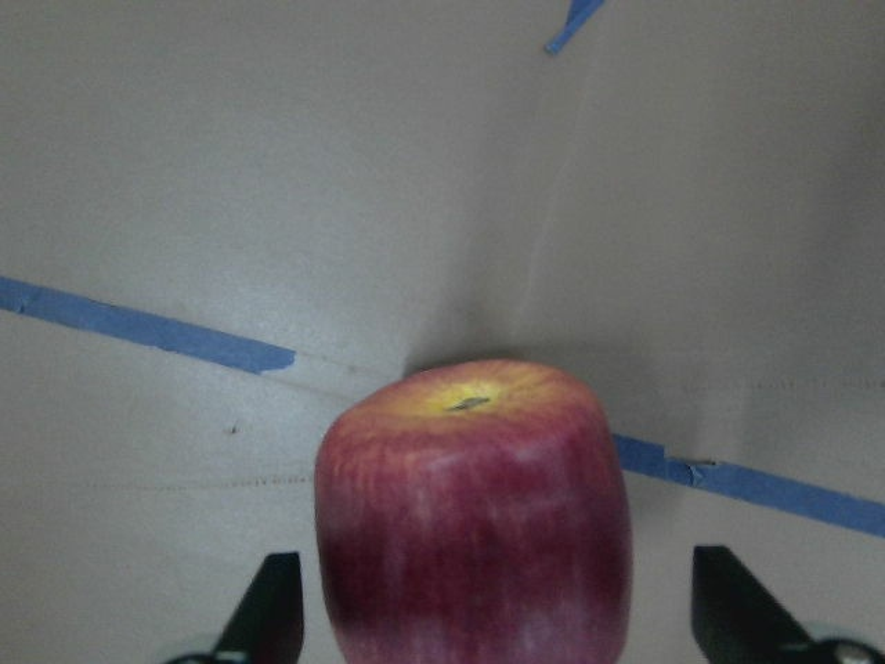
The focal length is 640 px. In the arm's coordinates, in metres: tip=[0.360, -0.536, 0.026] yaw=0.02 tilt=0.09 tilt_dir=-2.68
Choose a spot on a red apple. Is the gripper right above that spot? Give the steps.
Red apple: pixel (474, 518)
Where the gripper would land: (493, 565)
Error right in the picture ≈ -0.002 m
Error up in the picture ≈ 0.028 m
Picture right, in the arm's axes = (cos(yaw), sin(yaw)) = (cos(0.02), sin(0.02)) = (1.000, 0.020)
Picture up, in the arm's axes = (-sin(yaw), cos(yaw)) = (-0.020, 1.000)
Move = error right * picture right + error up * picture up = -0.002 * (1.000, 0.020) + 0.028 * (-0.020, 1.000) = (-0.003, 0.028) m
Target = tip + move = (0.360, -0.536) + (-0.003, 0.028) = (0.357, -0.508) m
Distance to move = sqrt((-0.003)^2 + 0.028^2) = 0.028 m
Lined up (within 0.02 m)? 0.028 >= 0.02, so no
